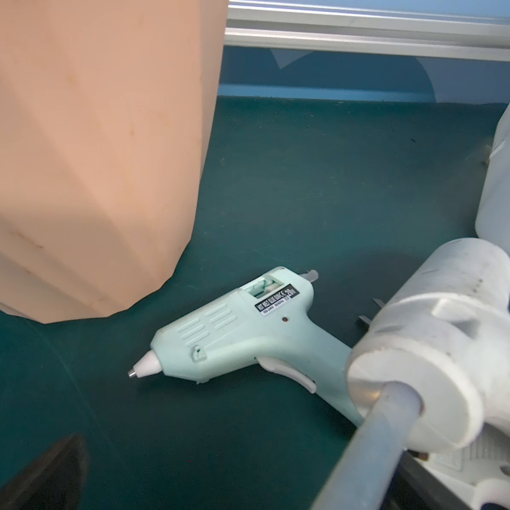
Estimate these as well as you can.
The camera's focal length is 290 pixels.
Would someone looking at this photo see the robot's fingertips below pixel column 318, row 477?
no
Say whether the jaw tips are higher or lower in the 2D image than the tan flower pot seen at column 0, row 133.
lower
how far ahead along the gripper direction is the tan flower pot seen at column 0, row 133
0.3 inches
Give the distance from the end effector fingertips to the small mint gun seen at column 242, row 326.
2.3 inches
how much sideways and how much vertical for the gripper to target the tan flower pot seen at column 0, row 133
left: 2.0 inches / up: 3.4 inches
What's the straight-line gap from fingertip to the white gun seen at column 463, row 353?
3.0 inches
